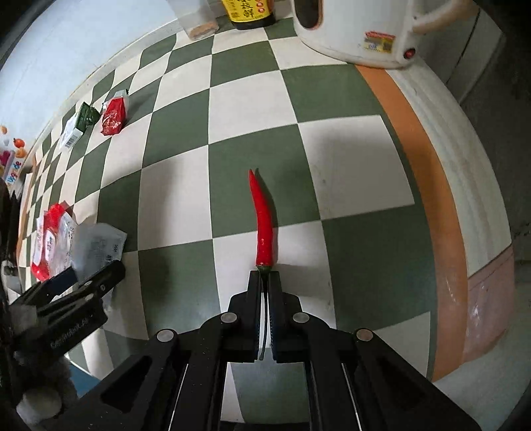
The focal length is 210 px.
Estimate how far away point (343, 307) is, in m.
0.117
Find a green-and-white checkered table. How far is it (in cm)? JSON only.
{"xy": [358, 159], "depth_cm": 13.4}
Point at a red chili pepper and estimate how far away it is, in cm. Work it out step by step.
Position in the image: (262, 220)
Opposite edges: (259, 184), (266, 272)
Span in the image = √((266 - 259)² + (272 - 184)²) = 88 px
Real span ≈ 6.0 cm
Distance from the camera = focal length · real span / span in the image = 210 · 6.0 / 88 = 14.3 cm
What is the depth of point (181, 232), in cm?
14.9
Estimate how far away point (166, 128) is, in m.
0.177
